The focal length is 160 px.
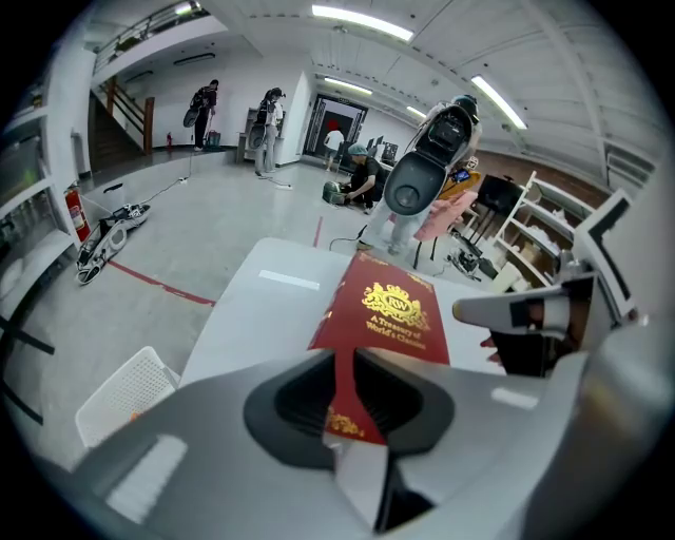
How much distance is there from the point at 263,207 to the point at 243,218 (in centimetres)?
32.7

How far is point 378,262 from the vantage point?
0.957ft

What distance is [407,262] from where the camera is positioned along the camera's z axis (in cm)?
142.2

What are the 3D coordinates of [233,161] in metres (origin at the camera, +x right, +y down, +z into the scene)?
(-2.403, -2.367, 2.731)

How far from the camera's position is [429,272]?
1.414 m

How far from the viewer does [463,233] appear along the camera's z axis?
3398 millimetres

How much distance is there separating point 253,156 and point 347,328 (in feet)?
14.390

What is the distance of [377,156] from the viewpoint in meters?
2.605

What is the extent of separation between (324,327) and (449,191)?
4.641 ft

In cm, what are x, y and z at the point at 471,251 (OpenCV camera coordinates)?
(279.1, -36.4, 285.9)

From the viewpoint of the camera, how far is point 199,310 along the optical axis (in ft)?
1.731

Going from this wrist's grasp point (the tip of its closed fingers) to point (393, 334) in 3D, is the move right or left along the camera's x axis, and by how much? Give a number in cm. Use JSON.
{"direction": "right", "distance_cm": 5.4}

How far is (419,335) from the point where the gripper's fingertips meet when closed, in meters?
0.124

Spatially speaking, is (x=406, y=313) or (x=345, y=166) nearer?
(x=406, y=313)

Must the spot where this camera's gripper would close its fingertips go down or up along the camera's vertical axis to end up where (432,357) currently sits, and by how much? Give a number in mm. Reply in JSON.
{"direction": "down", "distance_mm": 55}

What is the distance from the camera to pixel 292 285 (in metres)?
0.257

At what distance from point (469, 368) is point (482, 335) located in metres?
0.134

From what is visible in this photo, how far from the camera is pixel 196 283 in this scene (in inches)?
23.99

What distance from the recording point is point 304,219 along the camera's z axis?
143.9cm

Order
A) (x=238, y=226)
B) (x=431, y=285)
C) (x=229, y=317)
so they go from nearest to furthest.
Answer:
(x=229, y=317) → (x=431, y=285) → (x=238, y=226)

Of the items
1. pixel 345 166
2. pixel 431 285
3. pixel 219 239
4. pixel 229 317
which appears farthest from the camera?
pixel 345 166

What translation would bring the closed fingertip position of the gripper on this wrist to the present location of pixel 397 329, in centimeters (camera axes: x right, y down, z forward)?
(6.0, 2.3, 7.5)

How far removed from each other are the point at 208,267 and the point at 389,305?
3.008ft

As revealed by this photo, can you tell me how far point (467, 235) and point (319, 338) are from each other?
14.692 ft

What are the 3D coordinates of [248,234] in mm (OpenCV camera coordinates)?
(-661, -239, 1016)

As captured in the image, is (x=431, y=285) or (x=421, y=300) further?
(x=431, y=285)

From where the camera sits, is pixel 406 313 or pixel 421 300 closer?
pixel 406 313
